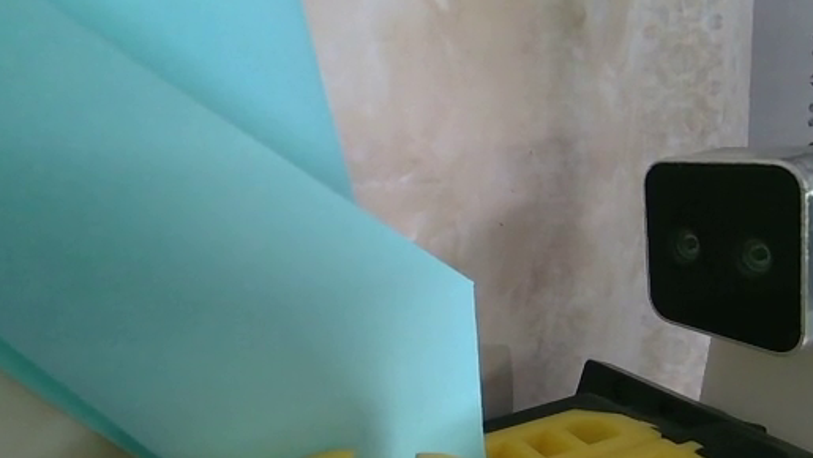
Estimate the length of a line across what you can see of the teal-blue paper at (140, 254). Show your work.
Physical size: about 3.9 cm
Edges: (48, 397), (226, 123)
Size in pixels = sqrt((226 - 48)^2 + (397 - 123)^2) = 327 px
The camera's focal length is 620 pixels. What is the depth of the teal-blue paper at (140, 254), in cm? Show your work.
Depth = focal length * physical size / size in pixels = 620 * 3.9 / 327 = 7.4 cm
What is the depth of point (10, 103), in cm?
6.3
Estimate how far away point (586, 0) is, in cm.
19.8
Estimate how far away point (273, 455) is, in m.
0.087
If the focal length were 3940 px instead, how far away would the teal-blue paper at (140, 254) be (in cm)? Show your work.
Depth = focal length * physical size / size in pixels = 3940 * 3.9 / 327 = 47.0 cm
